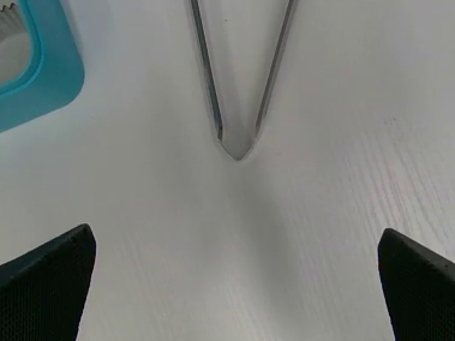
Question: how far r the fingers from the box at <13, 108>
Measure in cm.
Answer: approx. 20 cm

